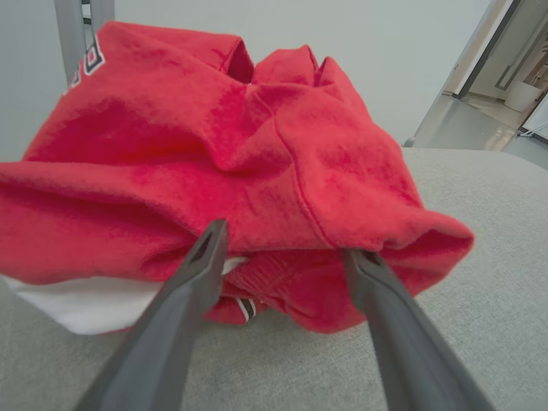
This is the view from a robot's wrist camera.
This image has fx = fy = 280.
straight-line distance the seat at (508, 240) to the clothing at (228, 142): 367 millimeters
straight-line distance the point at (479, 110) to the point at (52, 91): 4194 millimeters
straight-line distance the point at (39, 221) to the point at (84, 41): 473 millimeters
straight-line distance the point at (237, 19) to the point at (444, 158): 456 millimeters
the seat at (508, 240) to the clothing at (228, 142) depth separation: 206 millimeters
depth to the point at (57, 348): 158 millimeters
